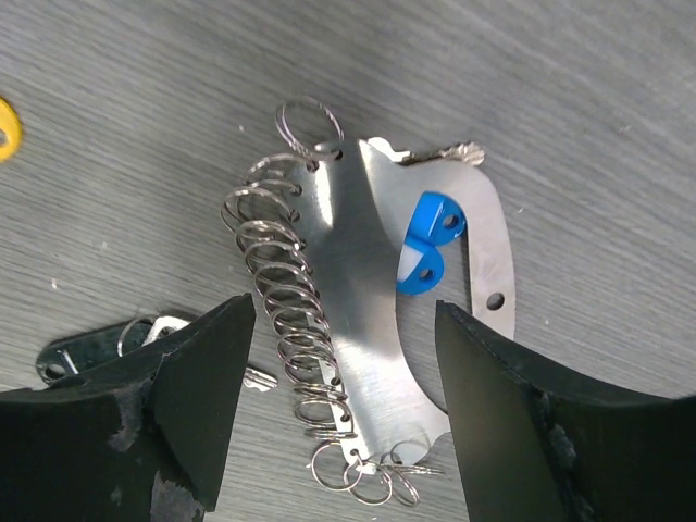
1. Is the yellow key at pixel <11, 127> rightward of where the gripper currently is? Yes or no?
no
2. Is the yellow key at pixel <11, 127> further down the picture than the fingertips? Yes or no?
no
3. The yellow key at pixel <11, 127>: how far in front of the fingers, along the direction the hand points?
around 3 centimeters
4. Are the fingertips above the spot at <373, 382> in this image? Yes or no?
yes
